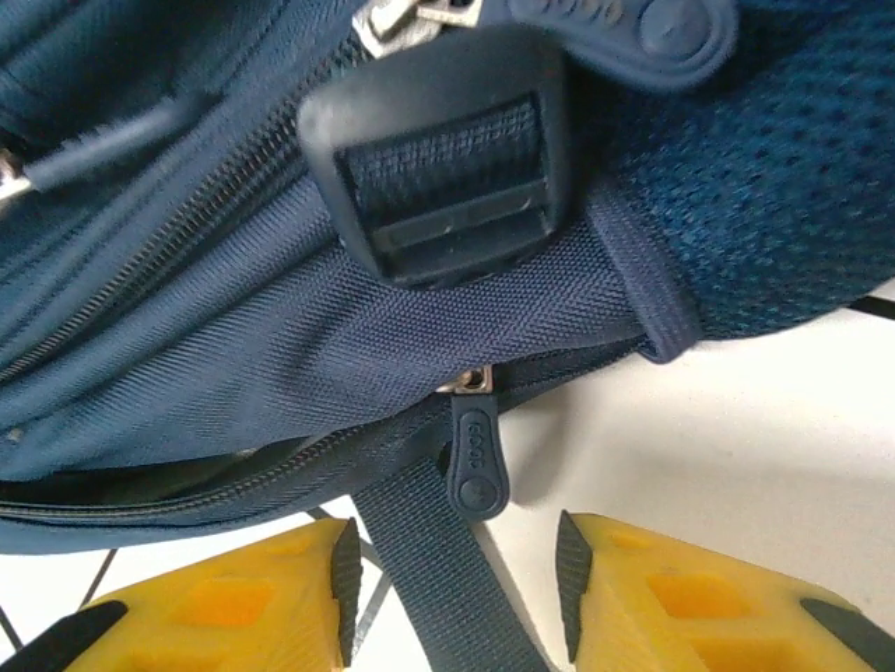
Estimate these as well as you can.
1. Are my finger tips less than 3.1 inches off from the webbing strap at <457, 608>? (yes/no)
Yes
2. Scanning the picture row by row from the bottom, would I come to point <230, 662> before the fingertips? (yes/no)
Yes
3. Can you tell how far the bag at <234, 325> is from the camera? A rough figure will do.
4 inches
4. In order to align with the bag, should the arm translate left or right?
Left
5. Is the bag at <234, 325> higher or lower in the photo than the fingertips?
Higher
